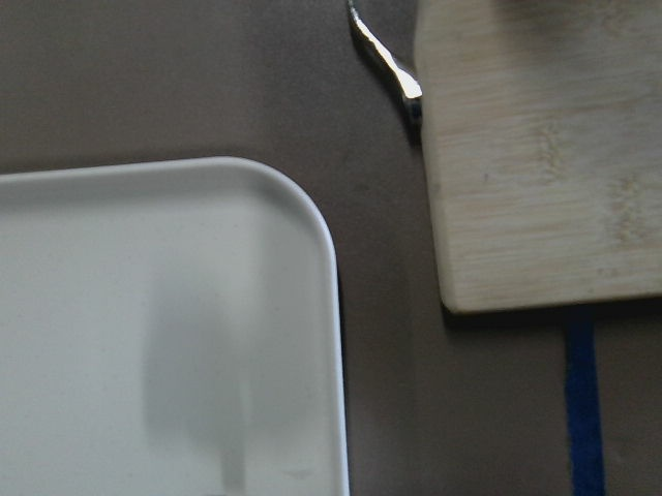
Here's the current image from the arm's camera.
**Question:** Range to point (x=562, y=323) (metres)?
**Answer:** 0.149 meters

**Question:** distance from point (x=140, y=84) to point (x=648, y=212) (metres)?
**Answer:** 0.161 meters

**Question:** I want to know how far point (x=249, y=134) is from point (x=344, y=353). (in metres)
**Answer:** 0.079 meters

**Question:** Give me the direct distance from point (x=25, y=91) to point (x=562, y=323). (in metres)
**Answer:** 0.195 meters

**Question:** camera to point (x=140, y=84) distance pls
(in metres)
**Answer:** 0.161 meters

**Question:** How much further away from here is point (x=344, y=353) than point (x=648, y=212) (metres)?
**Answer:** 0.026 meters

